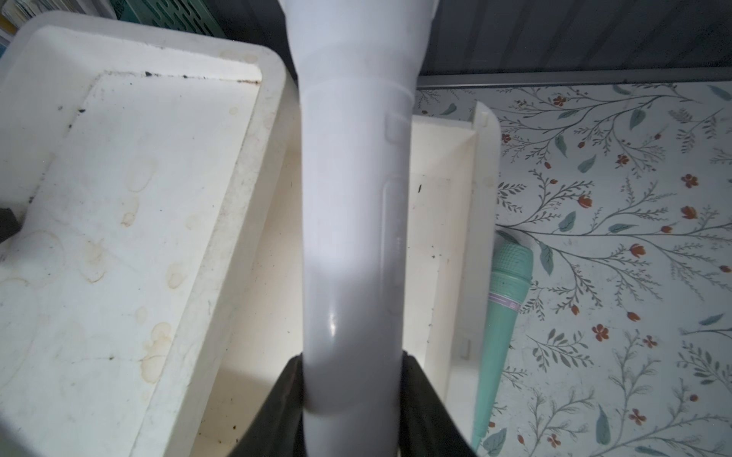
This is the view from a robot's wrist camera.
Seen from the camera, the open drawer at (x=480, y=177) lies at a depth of 15.0 cm.
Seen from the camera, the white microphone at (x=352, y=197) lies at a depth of 6.4 cm.
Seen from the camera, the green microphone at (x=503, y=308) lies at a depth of 29.1 cm.
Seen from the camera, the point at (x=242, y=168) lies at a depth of 14.4 cm.
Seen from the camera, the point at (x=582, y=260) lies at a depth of 32.1 cm.
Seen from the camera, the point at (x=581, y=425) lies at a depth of 28.0 cm.
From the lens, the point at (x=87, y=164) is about 18.8 cm away.
